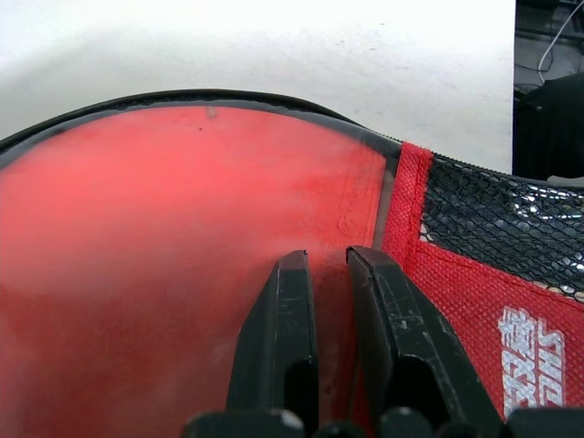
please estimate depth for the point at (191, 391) 90mm.
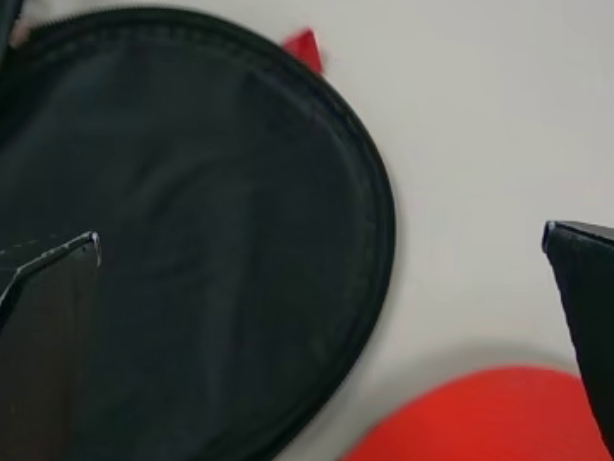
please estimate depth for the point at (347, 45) 303mm.
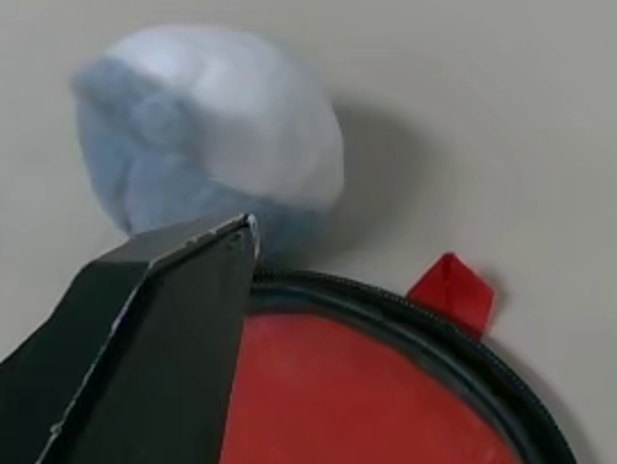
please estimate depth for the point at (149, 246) 90mm.
